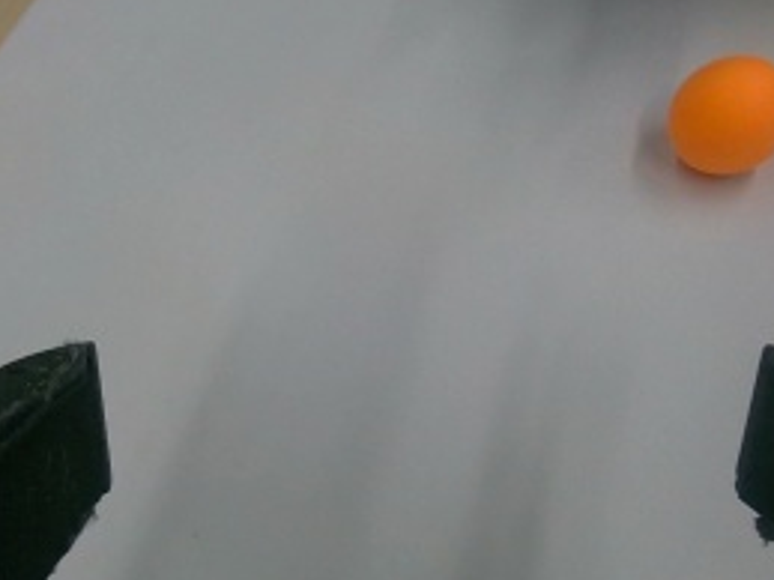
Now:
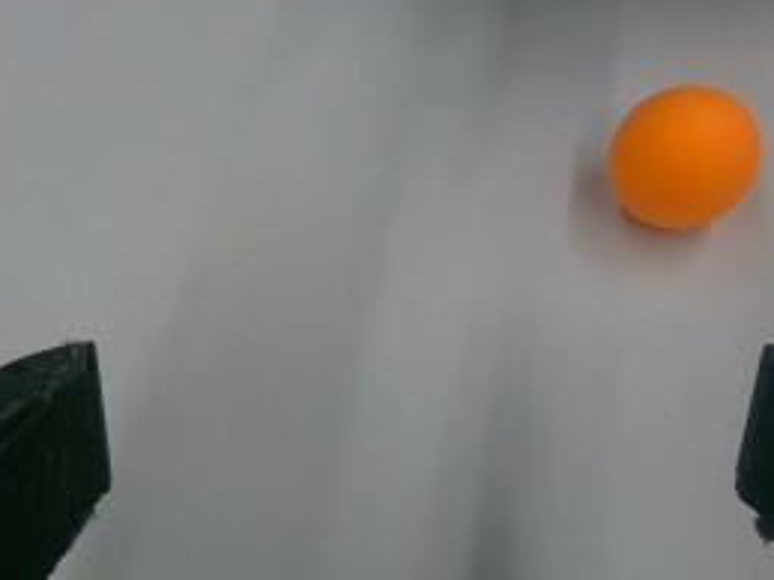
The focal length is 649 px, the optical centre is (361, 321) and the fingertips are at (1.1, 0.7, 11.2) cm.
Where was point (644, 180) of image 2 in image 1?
[696, 134]
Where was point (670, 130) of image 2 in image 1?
[719, 91]
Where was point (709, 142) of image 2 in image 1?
[753, 100]
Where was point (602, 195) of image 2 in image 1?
[661, 148]
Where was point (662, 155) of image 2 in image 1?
[711, 113]
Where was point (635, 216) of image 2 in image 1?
[688, 164]
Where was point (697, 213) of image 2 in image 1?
[742, 161]
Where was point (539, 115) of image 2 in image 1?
[611, 87]
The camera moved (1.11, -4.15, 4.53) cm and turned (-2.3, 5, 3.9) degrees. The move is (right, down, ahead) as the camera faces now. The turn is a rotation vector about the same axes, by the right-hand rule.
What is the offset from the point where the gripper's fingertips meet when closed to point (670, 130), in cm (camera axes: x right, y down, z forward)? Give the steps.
In image 1: (719, 91)
Lens distortion: small
Corrected for the turn = (719, 91) rotated by (2.3, -5, -3.9) degrees = (637, 50)
Shift in y = 50 - 130 = -80 px
Pixels from centre = 50 - 321 = -271 px
Depth = (focal length × move down - pixels from centre × move ahead) / shift = (649 × (-4.15) - (-271) × 4.53) / (-80) = (-2693.35 - (-1227.63)) / (-80) = -1465.72 / (-80) = 18.3 cm
Right of the camera = (x - centre x) × depth / focal length = (670 - 361) × 18.3 / 649 = 8.7 cm
Down from the camera = (y - centre y) × depth / focal length = (130 - 321) × 18.3 / 649 = -5.4 cm
Offset = (right, down, depth) - fingertips = (8.7, -5.4, 18.3) - (1.1, 0.7, 11.2) = (7.6, -6.1, 7.1) cm
If I closed now, would that point be between the fingertips? no
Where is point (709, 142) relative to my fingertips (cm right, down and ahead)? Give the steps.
In image 1: (753, 100)
Lens distortion: small
Corrected for the turn = (753, 100) rotated by (2.3, -5, -3.9) degrees = (669, 58)
Shift in y = 58 - 142 = -84 px
Pixels from centre = 58 - 321 = -263 px
Depth = (focal length × move down - pixels from centre × move ahead) / shift = (649 × (-4.15) - (-263) × 4.53) / (-84) = (-2693.35 - (-1191.39)) / (-84) = -1501.96 / (-84) = 17.9 cm
Right of the camera = (x - centre x) × depth / focal length = (709 - 361) × 17.9 / 649 = 9.6 cm
Down from the camera = (y - centre y) × depth / focal length = (142 - 321) × 17.9 / 649 = -4.9 cm
Offset = (right, down, depth) - fingertips = (9.6, -4.9, 17.9) - (1.1, 0.7, 11.2) = (8.5, -5.6, 6.7) cm
If I closed now, would that point be between the fingertips? no
